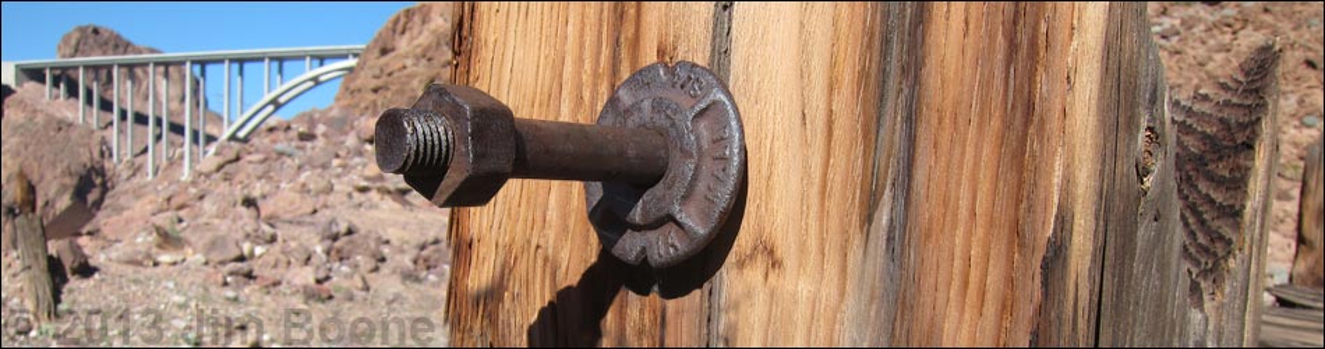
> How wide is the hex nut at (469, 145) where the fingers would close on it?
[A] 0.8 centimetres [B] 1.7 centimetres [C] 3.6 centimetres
[C] 3.6 centimetres
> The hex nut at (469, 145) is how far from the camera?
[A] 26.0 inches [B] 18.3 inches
[B] 18.3 inches
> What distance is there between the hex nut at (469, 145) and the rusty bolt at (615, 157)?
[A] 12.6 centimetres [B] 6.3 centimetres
[B] 6.3 centimetres
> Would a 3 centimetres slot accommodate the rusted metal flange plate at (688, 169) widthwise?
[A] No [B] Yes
[A] No
